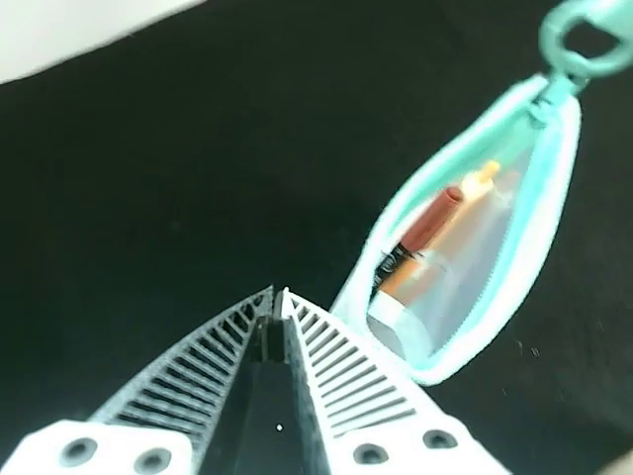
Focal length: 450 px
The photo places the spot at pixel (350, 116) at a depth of 0.396 meters.
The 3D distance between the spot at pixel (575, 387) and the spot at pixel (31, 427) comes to 0.392 meters.
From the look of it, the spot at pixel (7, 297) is 0.366 meters from the camera.
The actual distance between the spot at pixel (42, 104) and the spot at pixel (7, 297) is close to 0.192 meters.
